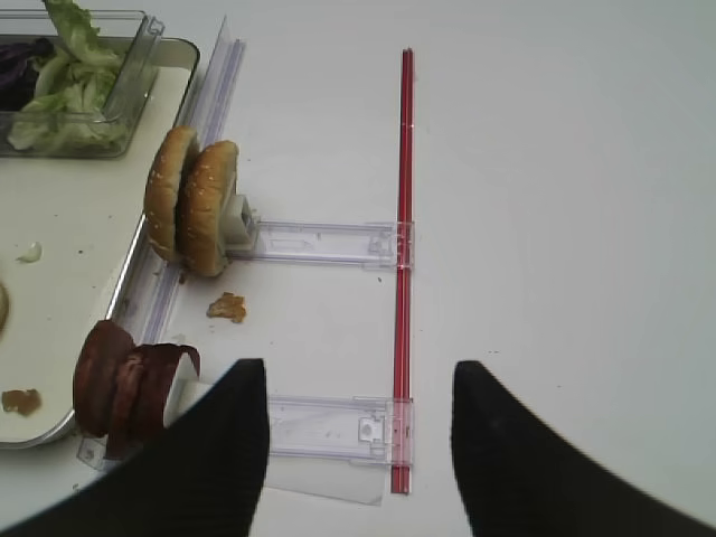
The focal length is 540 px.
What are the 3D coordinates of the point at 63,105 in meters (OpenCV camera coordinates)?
(-0.240, -0.118, 0.444)

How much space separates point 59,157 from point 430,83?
0.320m

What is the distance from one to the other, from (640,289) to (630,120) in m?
0.170

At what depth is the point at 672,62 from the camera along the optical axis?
0.511 m

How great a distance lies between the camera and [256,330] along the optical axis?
361 millimetres

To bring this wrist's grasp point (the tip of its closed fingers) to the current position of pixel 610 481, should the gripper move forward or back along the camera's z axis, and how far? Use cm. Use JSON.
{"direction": "back", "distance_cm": 4.6}

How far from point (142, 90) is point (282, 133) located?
12.8 cm

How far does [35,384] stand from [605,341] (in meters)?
0.360

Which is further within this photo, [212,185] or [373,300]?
[373,300]

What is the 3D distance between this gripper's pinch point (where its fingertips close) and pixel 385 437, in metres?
0.217

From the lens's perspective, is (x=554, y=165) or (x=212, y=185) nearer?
(x=212, y=185)

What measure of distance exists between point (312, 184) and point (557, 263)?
193mm

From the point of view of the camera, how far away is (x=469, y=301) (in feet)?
1.224

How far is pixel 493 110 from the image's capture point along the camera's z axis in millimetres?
478

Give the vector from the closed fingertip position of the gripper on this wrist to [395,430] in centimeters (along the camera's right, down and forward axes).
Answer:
(2.1, 7.3, 20.5)

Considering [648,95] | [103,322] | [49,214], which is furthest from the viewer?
[648,95]

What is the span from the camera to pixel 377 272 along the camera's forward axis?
386mm

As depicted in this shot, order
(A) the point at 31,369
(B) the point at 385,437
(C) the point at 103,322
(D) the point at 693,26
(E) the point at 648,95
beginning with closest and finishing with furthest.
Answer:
(C) the point at 103,322 → (B) the point at 385,437 → (A) the point at 31,369 → (E) the point at 648,95 → (D) the point at 693,26

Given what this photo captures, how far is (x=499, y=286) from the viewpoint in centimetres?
37.9

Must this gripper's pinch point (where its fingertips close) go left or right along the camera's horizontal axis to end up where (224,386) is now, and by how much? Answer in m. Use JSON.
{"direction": "left", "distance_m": 0.025}

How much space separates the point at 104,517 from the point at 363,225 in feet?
1.147

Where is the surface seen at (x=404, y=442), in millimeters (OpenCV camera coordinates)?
(25, 111, 320)

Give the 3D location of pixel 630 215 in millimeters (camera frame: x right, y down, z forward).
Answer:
(202, -27, 413)

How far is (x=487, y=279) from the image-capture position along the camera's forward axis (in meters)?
0.383

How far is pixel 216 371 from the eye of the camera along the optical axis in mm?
345

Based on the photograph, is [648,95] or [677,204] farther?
[648,95]

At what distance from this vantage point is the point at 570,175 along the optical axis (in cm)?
43.5
